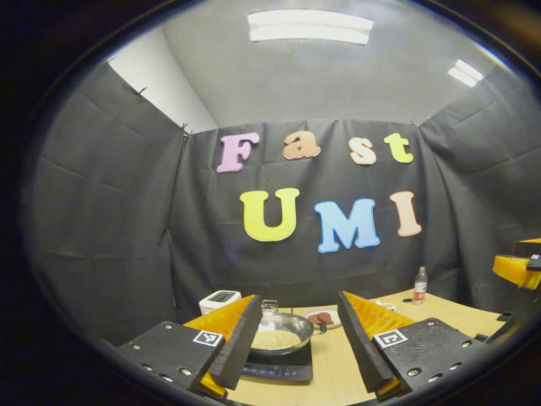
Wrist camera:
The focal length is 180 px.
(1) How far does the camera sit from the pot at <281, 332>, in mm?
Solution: 500
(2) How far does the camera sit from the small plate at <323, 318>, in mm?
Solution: 631
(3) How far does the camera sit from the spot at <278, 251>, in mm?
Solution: 988
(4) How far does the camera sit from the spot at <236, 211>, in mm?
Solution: 1089
